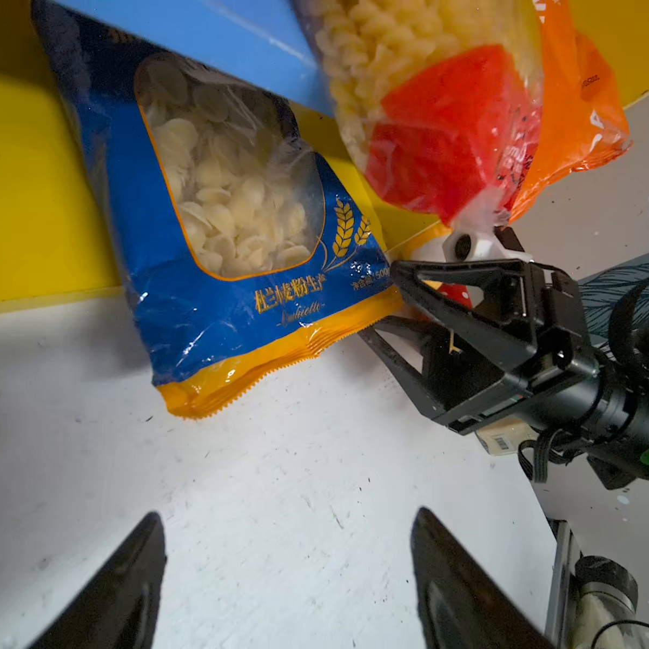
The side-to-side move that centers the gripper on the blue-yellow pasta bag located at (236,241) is 0.019 m left.
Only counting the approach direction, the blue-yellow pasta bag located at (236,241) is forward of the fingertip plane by 0.087 m.
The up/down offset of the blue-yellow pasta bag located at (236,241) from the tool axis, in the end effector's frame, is 0.046 m up.
